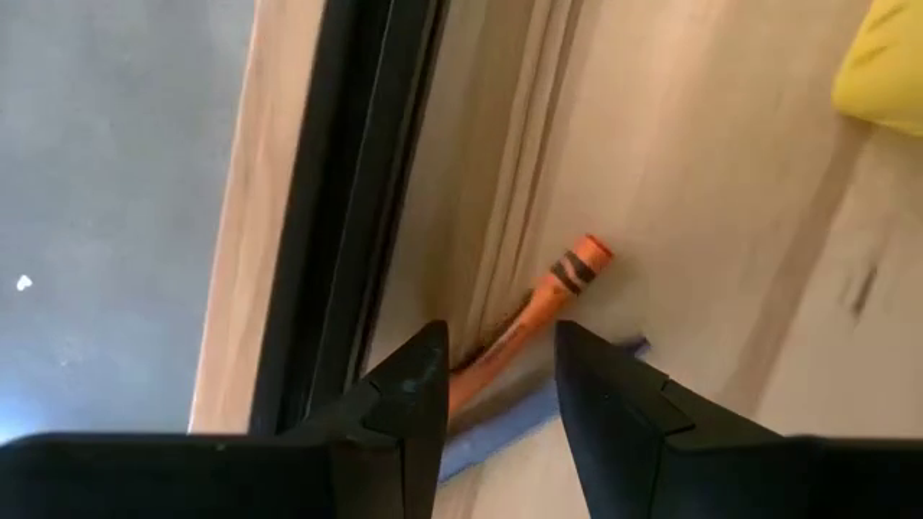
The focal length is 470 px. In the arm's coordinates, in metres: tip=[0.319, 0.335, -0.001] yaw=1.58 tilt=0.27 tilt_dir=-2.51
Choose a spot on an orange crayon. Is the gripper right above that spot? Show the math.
Orange crayon: at (545, 300)
Going straight down, the gripper lands at: (508, 342)
Offset right in the picture ~ 0.008 m
Offset up in the picture ~ 0.011 m
Picture right, in the arm's axes = (cos(yaw), sin(yaw)) = (cos(1.58), sin(1.58)) = (-0.009, 1.000)
Picture up, in the arm's axes = (-sin(yaw), cos(yaw)) = (-1.000, -0.009)
Move = offset right * picture right + offset up * picture up = 0.008 * (-0.009, 1.000) + 0.011 * (-1.000, -0.009) = (-0.011, 0.008) m
Goal = tip + move = (0.319, 0.335) + (-0.011, 0.008) = (0.308, 0.343) m
Length of the move = sqrt((-0.011)**2 + 0.008**2) = 0.014 m
Lined up (within 0.02 m)? 0.014 < 0.02, so yes
